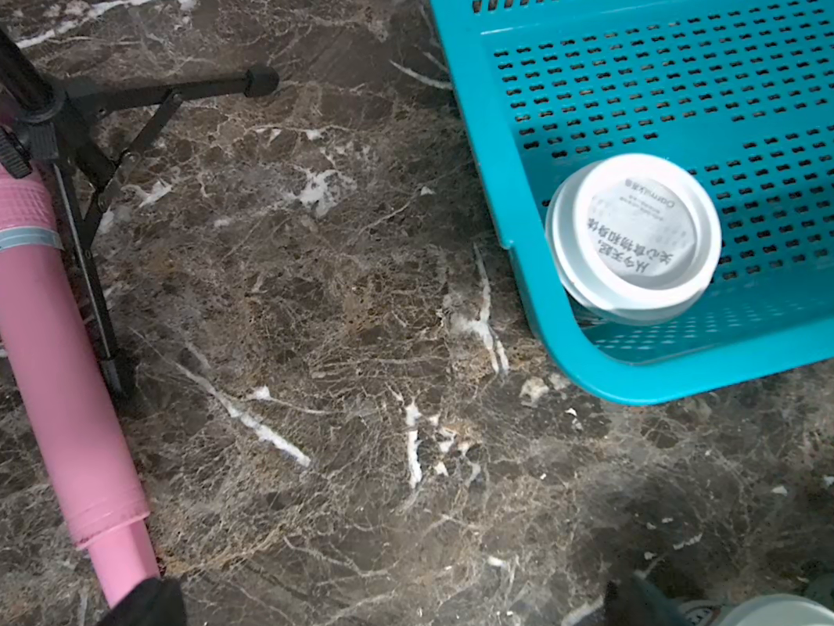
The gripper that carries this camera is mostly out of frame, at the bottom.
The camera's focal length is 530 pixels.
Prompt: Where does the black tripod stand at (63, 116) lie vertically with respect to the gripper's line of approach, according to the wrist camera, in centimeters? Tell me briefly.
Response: Approximately 5 centimetres up.

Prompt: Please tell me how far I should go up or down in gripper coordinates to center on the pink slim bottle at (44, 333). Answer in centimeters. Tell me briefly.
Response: Move 3 centimetres down.

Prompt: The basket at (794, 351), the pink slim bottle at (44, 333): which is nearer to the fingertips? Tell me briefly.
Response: The nearer one: the basket.

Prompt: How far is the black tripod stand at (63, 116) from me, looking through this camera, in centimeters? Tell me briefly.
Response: Close to 22 centimetres.

